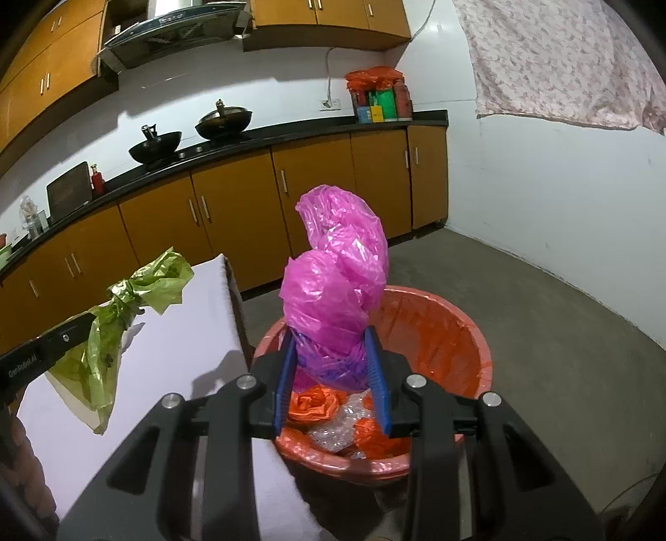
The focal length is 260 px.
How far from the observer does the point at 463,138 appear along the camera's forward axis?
4.215 feet

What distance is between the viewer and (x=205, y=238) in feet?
3.491

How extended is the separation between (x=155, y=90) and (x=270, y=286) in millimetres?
1503

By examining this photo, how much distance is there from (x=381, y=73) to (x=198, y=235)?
5.194 ft

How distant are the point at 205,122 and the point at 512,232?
180.3cm

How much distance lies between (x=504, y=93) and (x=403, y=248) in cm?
115.2

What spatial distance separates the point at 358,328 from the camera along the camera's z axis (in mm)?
113

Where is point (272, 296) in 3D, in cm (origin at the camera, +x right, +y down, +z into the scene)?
(-30.5, 12.6, 128.9)

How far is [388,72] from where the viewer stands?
139.0cm

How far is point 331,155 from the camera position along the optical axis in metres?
1.162

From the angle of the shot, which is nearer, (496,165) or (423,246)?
(496,165)

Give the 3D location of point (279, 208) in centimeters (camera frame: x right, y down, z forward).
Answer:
(-24.7, -30.0, 116.8)

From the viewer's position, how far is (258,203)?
1115 millimetres

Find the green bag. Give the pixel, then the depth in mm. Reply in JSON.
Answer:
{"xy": [121, 316], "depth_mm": 155}

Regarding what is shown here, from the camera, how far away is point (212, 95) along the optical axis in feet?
3.933

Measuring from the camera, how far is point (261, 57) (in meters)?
1.206

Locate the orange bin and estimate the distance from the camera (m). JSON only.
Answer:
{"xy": [454, 333], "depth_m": 0.305}

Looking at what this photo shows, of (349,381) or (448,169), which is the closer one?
(349,381)

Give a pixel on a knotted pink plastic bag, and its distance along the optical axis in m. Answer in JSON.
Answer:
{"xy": [337, 287], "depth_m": 0.108}
